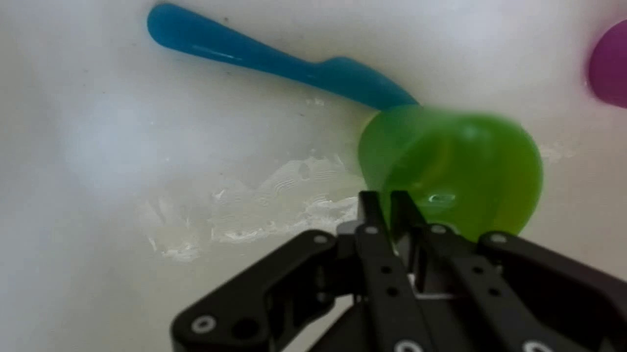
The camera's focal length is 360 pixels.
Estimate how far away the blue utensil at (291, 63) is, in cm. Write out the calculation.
Real size ≈ 16.2 cm
Edges: (147, 19), (416, 101)
Size in the image = √((416 - 147)² + (101 - 19)²) = 281 px
Depth = focal length · real size / size in the image = 360 · 16.2 / 281 = 20.8 cm
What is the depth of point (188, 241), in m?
0.236
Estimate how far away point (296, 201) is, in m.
0.240
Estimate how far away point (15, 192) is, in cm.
21.1
